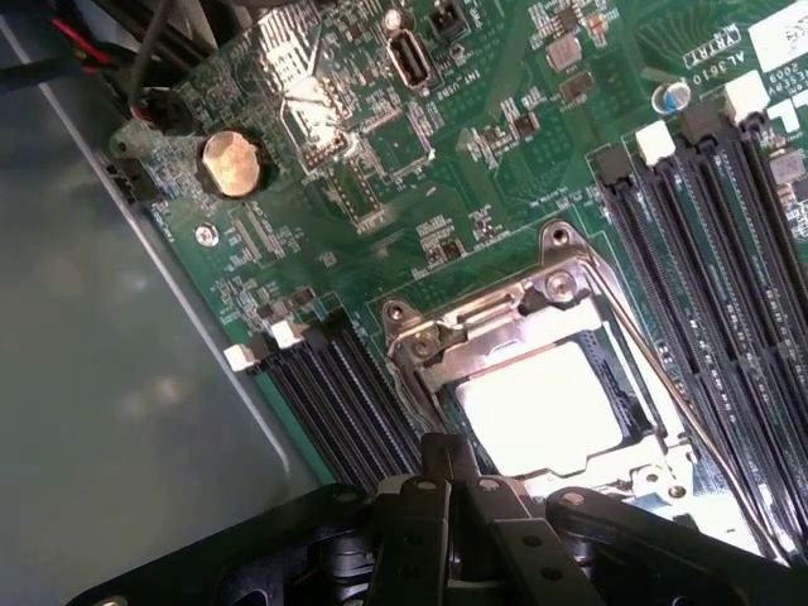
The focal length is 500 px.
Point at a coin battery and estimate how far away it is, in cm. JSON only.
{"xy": [231, 162], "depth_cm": 15.3}
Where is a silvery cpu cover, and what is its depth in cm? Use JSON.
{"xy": [495, 338], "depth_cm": 15.1}
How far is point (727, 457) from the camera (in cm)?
15.2
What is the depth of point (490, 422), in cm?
16.0
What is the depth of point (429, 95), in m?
0.139
